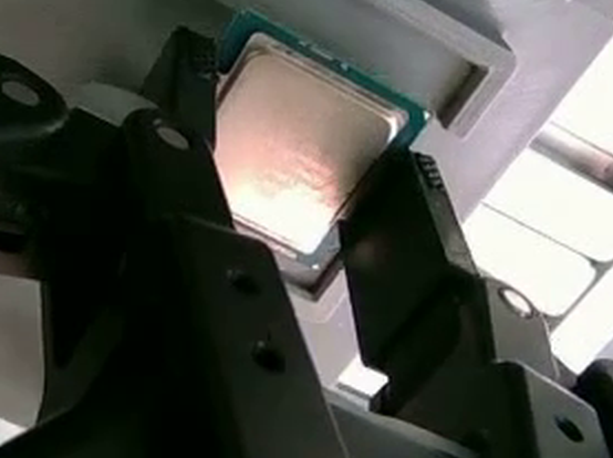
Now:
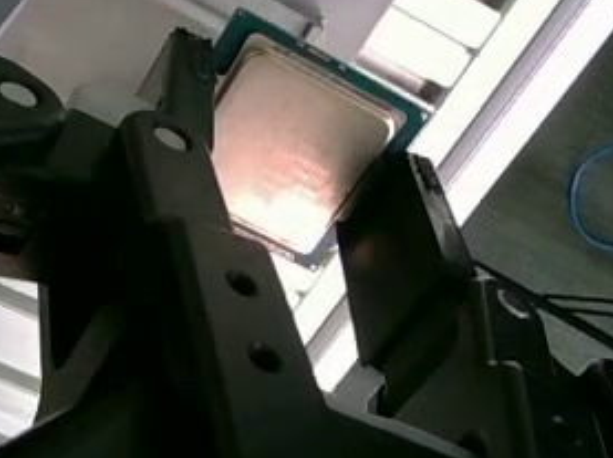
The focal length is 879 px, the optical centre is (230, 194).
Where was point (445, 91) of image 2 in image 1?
[554, 321]
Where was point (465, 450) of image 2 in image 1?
on the gripper
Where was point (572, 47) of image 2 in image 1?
out of view
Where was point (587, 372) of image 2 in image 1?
on the gripper
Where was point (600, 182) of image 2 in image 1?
out of view
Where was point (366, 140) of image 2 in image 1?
moved
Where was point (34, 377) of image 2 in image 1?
out of view
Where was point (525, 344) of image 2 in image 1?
on the gripper
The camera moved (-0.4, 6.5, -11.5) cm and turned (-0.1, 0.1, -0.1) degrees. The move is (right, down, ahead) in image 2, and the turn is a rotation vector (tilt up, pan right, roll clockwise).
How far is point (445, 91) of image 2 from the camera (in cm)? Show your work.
Match in image 1: (554, 321)
Lens distortion: small
Corrected for the turn = (554, 321) rotated by (0.1, -0.1, 0.1) degrees = (552, 320)
Parallax in y = 320 - 91 = 229 px
Pixels from centre = 320 - 194 = 126 px
Depth = (focal length * move down - pixels from centre * move ahead) / parallax = (879 * 6.5 - 126 * (-11.5)) / 229 = (5713.5 - (-1449)) / 229 = 7162.5 / 229 = 31.3 cm
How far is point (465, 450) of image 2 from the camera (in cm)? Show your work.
Match in image 1: it moves with the camera, so can't triangulate
Depth: about 9.5 cm
